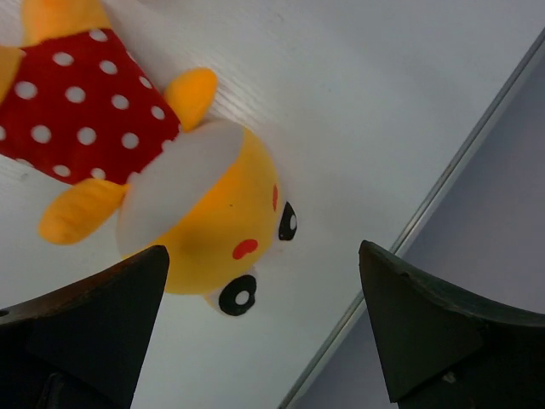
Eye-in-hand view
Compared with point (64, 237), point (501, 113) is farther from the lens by fourteen centimetres.
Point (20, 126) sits fifteen centimetres from the camera.
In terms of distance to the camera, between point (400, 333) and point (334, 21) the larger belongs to point (334, 21).
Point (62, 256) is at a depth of twenty-four centimetres.
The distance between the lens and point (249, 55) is twenty-three centimetres.
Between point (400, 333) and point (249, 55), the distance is twenty centimetres.
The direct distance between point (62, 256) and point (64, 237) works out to nine centimetres.
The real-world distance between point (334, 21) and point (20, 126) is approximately twenty centimetres.
